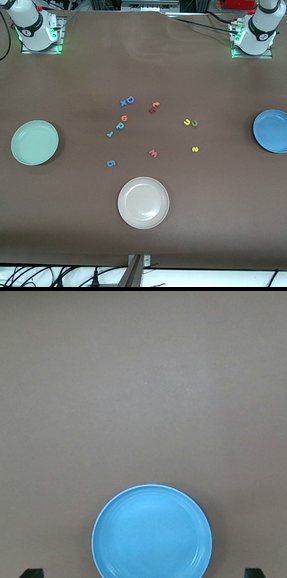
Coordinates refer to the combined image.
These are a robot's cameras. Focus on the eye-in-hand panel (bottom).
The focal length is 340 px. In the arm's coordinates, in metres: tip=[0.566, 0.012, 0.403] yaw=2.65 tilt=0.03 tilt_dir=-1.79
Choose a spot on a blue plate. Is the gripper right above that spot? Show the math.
Blue plate: at (152, 544)
Spot straight below the gripper: (163, 470)
Offset right in the picture ≈ -0.023 m
Offset up in the picture ≈ -0.123 m
Picture right, in the arm's axes = (cos(yaw), sin(yaw)) = (cos(2.65), sin(2.65)) = (-0.882, 0.472)
Picture up, in the arm's axes = (-sin(yaw), cos(yaw)) = (-0.472, -0.882)
Move = offset right · picture right + offset up · picture up = -0.023 · (-0.882, 0.472) + (-0.123) · (-0.472, -0.882) = (0.078, 0.098) m
Target = tip + move = (0.566, 0.012) + (0.078, 0.098) = (0.644, 0.110) m
Distance to move = √(0.078² + 0.098²) = 0.125 m
Lined up (within 0.02 m)? 0.125 ≥ 0.02, so no
